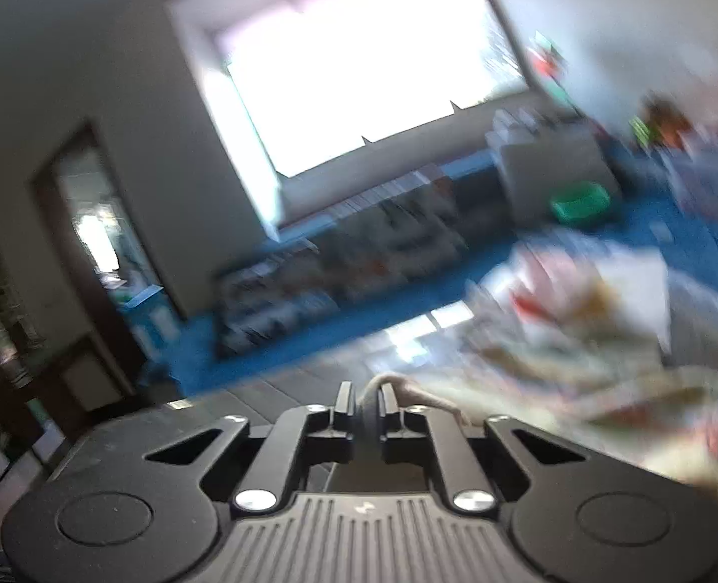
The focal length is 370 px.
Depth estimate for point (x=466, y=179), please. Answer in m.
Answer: Approximately 1.78 m.
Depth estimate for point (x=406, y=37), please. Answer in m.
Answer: Approximately 2.34 m.
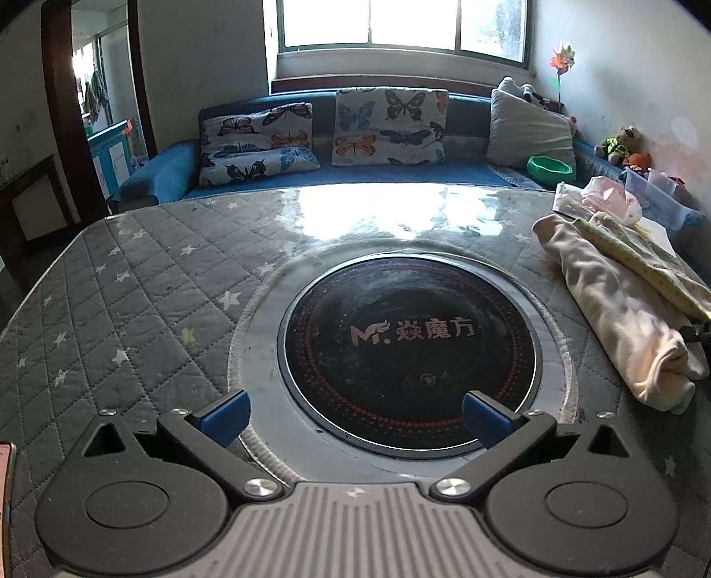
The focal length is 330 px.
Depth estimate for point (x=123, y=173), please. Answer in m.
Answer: Approximately 2.64 m.
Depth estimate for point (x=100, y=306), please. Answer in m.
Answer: Approximately 0.32 m.
